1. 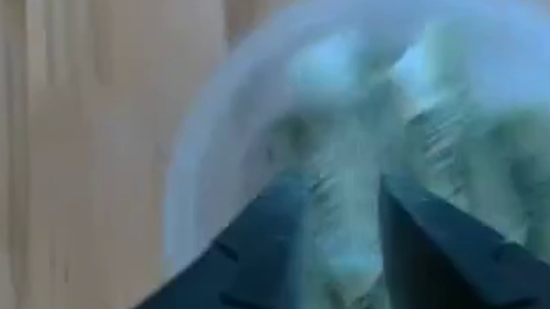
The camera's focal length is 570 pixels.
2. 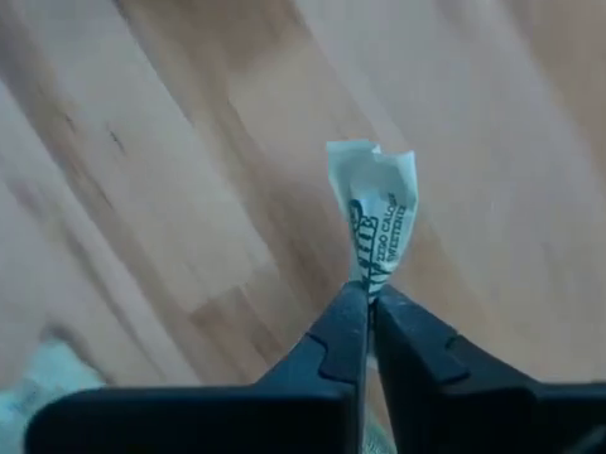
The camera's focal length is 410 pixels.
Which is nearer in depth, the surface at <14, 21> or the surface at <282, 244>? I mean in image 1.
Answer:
the surface at <282, 244>
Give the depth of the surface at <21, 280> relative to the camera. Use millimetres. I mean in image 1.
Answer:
241 mm
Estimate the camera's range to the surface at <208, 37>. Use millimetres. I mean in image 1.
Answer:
228 mm
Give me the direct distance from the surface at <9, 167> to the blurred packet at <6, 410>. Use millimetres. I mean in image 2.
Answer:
83 mm
